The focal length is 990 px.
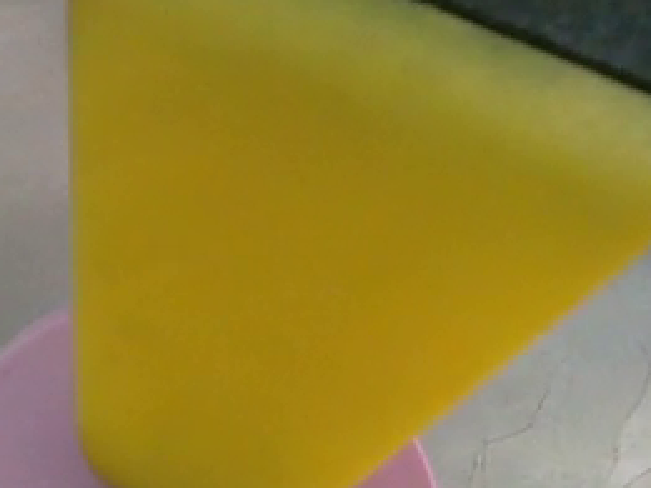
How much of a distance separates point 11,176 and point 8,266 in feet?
0.142

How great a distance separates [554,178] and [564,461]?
277mm

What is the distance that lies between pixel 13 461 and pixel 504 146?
0.132 feet

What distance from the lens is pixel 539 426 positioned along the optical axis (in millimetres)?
317

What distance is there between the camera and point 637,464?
31.1cm

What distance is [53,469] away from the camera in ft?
0.217

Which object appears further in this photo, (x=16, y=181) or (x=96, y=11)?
(x=16, y=181)

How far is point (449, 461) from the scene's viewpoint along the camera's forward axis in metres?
0.307

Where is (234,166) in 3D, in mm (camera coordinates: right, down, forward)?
(-5, -4, 51)

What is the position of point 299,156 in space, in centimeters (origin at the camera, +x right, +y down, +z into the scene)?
(-0.1, -0.4, 5.0)

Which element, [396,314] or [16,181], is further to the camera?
[16,181]

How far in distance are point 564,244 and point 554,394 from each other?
0.933ft

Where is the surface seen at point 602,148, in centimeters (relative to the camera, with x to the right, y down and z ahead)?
(1.3, -0.4, 4.7)

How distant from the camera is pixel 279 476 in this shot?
6.3 cm

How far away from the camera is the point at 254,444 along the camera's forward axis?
0.061m

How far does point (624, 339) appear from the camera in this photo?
1.110 ft

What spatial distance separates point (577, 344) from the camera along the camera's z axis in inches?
13.21

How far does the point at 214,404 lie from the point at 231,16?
0.082ft

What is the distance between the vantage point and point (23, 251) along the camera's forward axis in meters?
0.343
